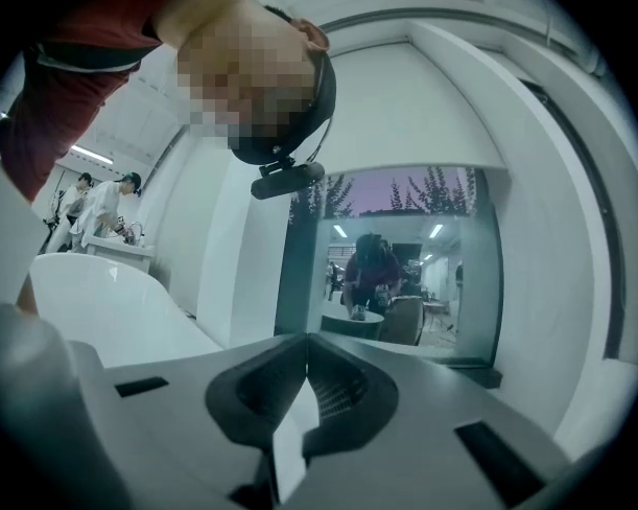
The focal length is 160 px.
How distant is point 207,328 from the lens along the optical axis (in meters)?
0.406

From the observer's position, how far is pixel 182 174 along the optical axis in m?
1.349

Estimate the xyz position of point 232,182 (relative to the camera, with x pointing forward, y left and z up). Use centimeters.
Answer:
(49.3, 31.1, 26.4)

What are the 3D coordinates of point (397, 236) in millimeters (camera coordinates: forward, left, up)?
(591, -311, 72)

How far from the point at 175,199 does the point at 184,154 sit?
2.332 ft

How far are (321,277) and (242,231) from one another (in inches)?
16.70

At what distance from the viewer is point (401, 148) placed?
0.424 metres

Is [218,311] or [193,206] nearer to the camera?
[218,311]

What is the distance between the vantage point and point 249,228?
0.429 m

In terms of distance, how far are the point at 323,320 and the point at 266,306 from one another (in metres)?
0.297

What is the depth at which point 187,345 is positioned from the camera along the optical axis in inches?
13.16

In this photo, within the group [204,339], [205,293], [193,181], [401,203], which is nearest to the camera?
[204,339]

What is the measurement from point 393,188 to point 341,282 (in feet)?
1.423

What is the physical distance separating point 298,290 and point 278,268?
0.800 feet

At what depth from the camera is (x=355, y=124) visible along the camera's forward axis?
1.691ft

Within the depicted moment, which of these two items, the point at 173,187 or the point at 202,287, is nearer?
the point at 202,287

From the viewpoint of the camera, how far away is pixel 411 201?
53.4 centimetres

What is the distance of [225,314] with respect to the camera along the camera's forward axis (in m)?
0.382

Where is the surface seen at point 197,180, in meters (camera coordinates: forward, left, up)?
(1.050, 1.017, 0.637)

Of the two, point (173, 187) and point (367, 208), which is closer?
point (367, 208)

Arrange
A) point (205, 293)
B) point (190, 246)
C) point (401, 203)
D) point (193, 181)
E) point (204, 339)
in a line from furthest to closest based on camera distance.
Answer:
point (193, 181) → point (190, 246) → point (401, 203) → point (205, 293) → point (204, 339)

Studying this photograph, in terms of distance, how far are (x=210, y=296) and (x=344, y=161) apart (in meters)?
0.629

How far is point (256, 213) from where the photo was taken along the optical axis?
45.3 cm
